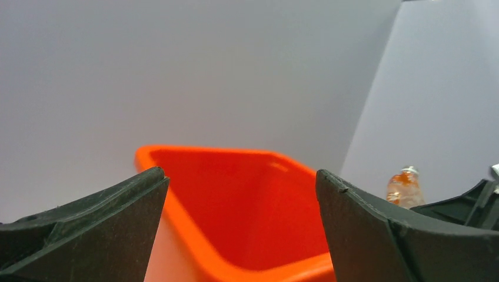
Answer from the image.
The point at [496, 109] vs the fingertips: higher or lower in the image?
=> higher
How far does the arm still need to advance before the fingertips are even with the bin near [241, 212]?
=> 137 mm
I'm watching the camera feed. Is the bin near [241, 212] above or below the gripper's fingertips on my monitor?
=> below
